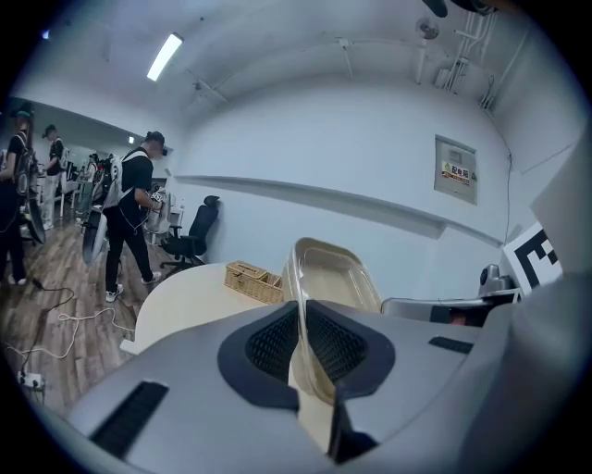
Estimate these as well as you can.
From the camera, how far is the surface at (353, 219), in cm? 124
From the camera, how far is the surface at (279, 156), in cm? 137
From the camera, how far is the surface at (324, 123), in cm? 120
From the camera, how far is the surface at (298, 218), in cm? 144
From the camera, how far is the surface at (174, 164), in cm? 248
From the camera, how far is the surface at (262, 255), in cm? 159
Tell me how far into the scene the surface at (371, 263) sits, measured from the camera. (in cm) 116
